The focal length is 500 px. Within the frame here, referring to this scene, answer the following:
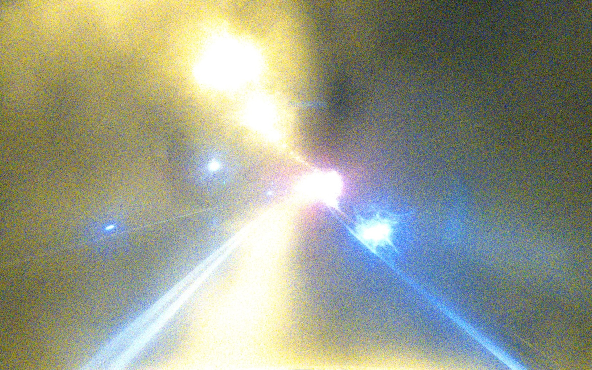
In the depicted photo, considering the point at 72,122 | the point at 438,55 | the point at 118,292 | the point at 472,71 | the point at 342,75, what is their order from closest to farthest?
the point at 118,292 → the point at 472,71 → the point at 438,55 → the point at 72,122 → the point at 342,75

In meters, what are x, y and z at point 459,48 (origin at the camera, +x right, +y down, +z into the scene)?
(3.24, -2.61, 10.20)

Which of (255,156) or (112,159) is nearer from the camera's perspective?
(112,159)

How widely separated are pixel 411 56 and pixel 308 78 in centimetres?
531

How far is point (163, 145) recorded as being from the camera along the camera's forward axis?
24.4 metres

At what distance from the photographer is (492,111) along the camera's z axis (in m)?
9.25

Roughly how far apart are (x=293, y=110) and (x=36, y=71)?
593 inches

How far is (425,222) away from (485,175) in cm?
409

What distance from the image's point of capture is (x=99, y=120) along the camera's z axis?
16.7 meters

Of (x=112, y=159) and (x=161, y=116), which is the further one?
(x=161, y=116)

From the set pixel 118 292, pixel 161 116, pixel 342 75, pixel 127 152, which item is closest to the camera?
pixel 118 292

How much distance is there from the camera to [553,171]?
7080mm

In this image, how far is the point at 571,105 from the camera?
263 inches

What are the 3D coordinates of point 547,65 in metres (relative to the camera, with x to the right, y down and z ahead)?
(3.55, -1.60, 7.18)

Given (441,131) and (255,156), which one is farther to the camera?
(255,156)

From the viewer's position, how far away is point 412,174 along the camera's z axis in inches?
629

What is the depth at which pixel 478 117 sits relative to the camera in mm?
10078

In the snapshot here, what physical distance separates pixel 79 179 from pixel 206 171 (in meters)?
29.1

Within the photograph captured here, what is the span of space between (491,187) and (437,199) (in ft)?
11.3

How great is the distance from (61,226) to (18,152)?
8.26ft

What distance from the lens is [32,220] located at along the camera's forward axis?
12507 mm

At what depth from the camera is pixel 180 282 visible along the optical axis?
744 centimetres

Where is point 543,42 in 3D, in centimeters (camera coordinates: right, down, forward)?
(349, -191, 715)
